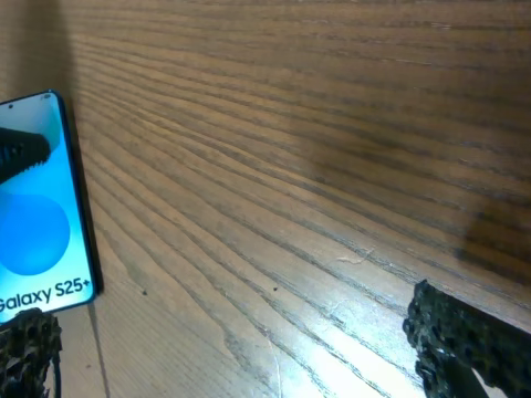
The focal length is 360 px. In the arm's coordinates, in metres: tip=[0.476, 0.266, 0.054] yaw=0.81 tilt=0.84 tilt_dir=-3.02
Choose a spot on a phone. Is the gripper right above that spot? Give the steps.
Phone: at (38, 258)
Where the gripper would land: (318, 293)
Offset right in the image ≈ -0.197 m
Offset up in the image ≈ 0.001 m
Image right, in the arm's axes = (cos(yaw), sin(yaw)) = (cos(0.81), sin(0.81)) = (0.689, 0.724)
Image up, in the arm's axes = (-sin(yaw), cos(yaw)) = (-0.724, 0.689)
Move = offset right × image right + offset up × image up = -0.197 × (0.689, 0.724) + 0.001 × (-0.724, 0.689) = (-0.136, -0.142) m
New position = tip + move = (0.476, 0.266) + (-0.136, -0.142) = (0.340, 0.124) m
Distance to move = √((-0.136)² + (-0.142)²) = 0.197 m
Lined up (within 0.02 m)? 0.197 ≥ 0.02, so no
